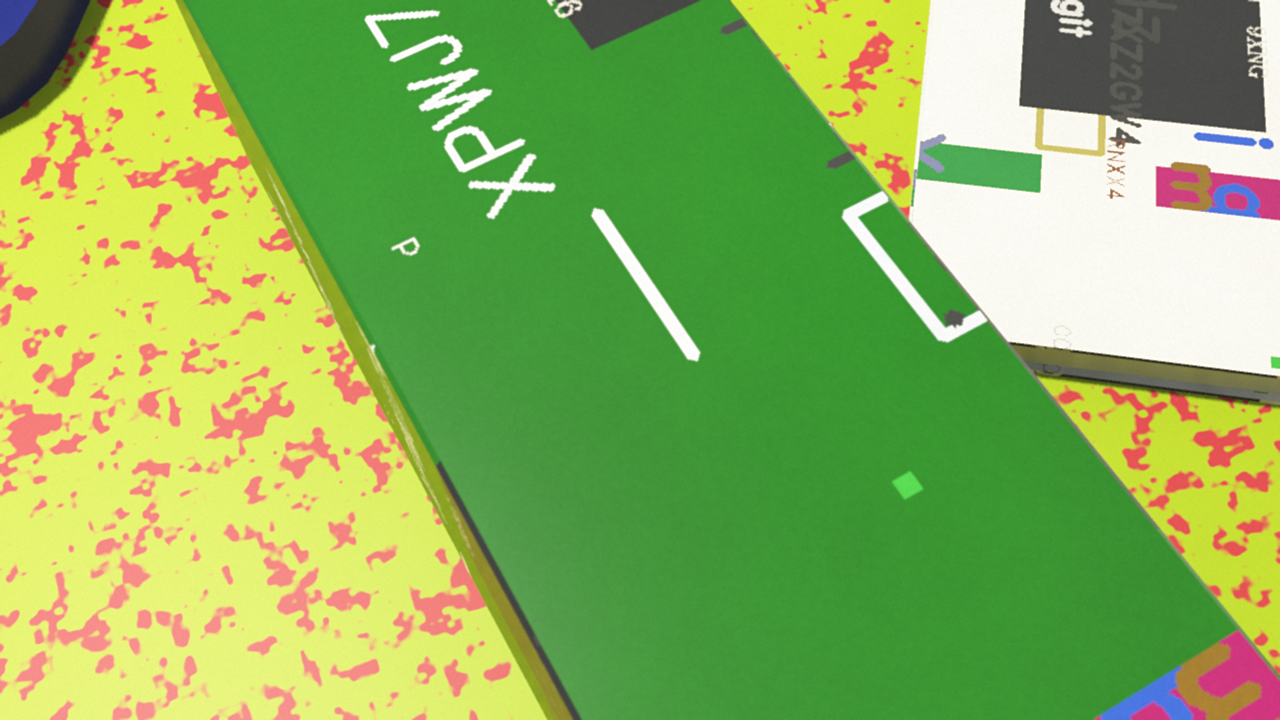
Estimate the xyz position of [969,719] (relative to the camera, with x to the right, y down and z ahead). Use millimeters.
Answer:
(35, 38, 150)

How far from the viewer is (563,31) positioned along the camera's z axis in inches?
7.87

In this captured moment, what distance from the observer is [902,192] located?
0.265 meters

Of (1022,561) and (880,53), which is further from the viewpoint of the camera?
(880,53)

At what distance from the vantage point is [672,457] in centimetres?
16.7

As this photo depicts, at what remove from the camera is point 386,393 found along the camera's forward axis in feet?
0.651

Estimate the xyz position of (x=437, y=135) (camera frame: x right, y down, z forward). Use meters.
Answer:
(-0.028, -0.031, 0.192)

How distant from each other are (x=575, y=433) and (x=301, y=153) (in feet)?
0.189

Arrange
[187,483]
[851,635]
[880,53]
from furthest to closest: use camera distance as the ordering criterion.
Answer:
[880,53]
[187,483]
[851,635]

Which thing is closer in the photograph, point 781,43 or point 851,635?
point 851,635

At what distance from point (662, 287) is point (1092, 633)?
0.066 meters

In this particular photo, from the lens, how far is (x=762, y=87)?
194 mm

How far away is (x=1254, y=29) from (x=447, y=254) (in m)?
0.174

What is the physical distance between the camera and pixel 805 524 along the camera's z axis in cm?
16.2

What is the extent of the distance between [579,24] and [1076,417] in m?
0.109

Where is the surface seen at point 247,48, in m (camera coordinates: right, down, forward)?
(-0.056, -0.044, 0.201)

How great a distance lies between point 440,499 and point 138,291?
3.77 inches

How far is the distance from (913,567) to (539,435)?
0.046 metres

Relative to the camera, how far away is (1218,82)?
263mm

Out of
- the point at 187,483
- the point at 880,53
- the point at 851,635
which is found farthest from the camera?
the point at 880,53

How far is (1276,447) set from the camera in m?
0.236

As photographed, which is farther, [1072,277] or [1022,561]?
[1072,277]

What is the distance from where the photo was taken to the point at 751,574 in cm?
15.9
